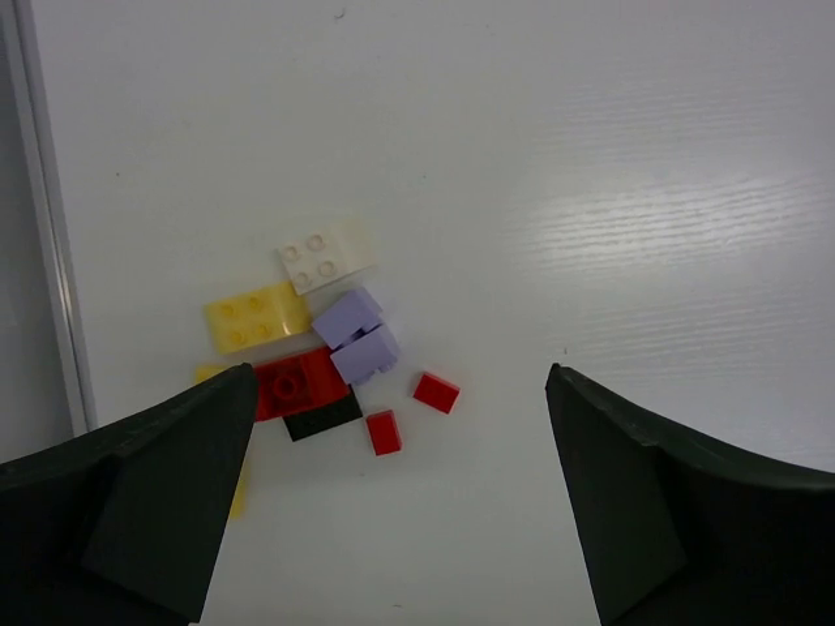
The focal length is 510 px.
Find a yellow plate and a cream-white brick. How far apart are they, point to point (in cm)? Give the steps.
Yellow plate: at (255, 316), depth ≈ 29.7 cm
Cream-white brick: at (325, 256), depth ≈ 30.0 cm
Offset in the image plane ≈ 5.4 cm
Depth offset = 30.0 - 29.7 = 0.3 cm
Total distance = √(offset in the image plane² + depth offset²) = √(5.4² + 0.3²) = 5.4 cm
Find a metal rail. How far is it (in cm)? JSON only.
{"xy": [52, 248], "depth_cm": 32.2}
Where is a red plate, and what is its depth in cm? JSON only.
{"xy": [300, 382], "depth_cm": 29.5}
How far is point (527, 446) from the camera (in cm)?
31.1
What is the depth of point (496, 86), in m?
0.295
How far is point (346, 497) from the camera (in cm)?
32.2
